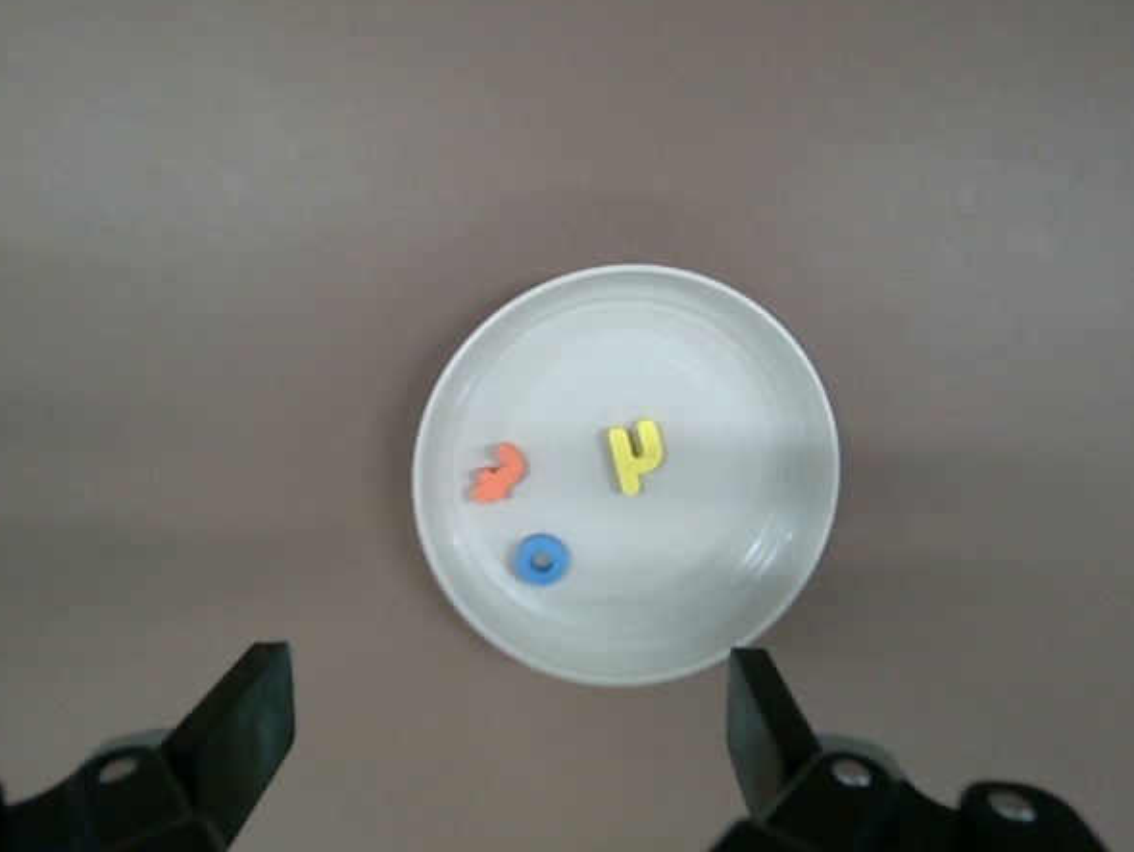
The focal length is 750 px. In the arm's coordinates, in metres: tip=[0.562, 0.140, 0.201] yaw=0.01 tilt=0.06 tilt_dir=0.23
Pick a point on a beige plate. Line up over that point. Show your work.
Beige plate: at (790, 391)
Spot straight below the gripper: (516, 478)
Error right in the picture ≈ 0.129 m
Error up in the picture ≈ 0.040 m
Picture right, in the arm's axes = (cos(yaw), sin(yaw)) = (cos(0.01), sin(0.01)) = (1.000, 0.010)
Picture up, in the arm's axes = (-sin(yaw), cos(yaw)) = (-0.010, 1.000)
Move = error right × picture right + error up × picture up = 0.129 × (1.000, 0.010) + 0.040 × (-0.010, 1.000) = (0.129, 0.041) m
Goal = tip + move = (0.562, 0.140) + (0.129, 0.041) = (0.691, 0.181) m
Length of the move = √(0.129² + 0.041²) = 0.135 m
Lined up before the move (within 0.02 m)? 0.135 ≥ 0.02, so no
